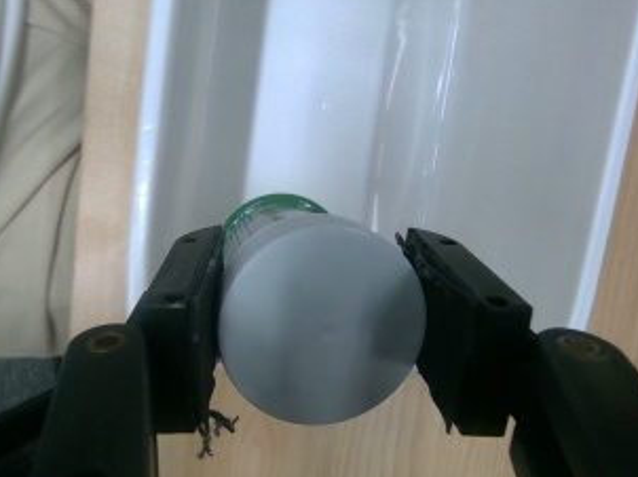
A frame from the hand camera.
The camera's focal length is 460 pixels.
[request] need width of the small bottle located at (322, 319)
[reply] 0.037 meters.
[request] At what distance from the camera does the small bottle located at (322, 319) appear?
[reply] 0.083 meters.
